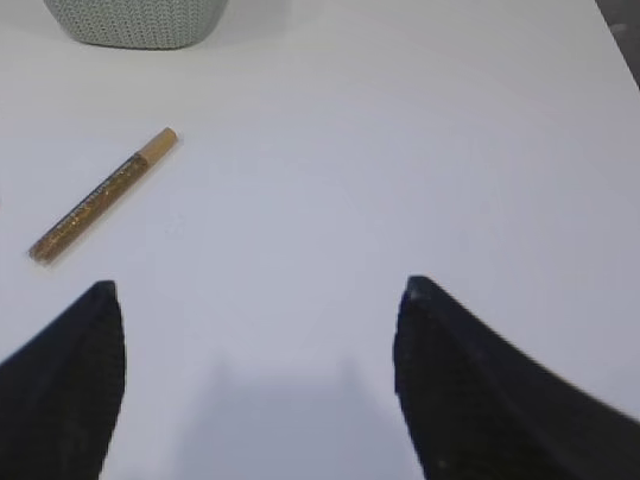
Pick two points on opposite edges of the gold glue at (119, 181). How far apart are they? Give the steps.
Real span ≈ 12.9 cm
Edges: (35, 259), (174, 131)
Span in pixels = sqrt((174 - 35)^2 + (259 - 131)^2) = 189 px
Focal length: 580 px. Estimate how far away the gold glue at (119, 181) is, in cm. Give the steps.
Distance from the camera = focal length * real span / span in pixels = 580 * 12.9 / 189 = 39.6 cm
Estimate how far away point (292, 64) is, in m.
0.485
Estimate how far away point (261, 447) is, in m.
0.306
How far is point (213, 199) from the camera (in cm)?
40.2
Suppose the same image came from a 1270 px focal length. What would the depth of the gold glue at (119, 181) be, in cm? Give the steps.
Distance from the camera = focal length * real span / span in pixels = 1270 * 12.9 / 189 = 86.7 cm
